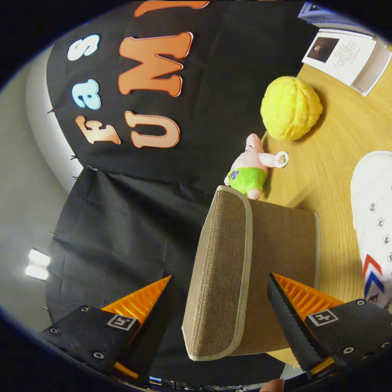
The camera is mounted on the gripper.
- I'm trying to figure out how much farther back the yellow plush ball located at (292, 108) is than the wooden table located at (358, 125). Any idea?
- The yellow plush ball located at (292, 108) is more remote from the camera than the wooden table located at (358, 125) by 9 centimetres.
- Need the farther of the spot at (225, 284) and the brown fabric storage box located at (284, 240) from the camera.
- Of the spot at (225, 284) and the brown fabric storage box located at (284, 240), the camera is farther from the brown fabric storage box located at (284, 240).
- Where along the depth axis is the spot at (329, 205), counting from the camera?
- The distance from the camera to the spot at (329, 205) comes out to 22 centimetres.
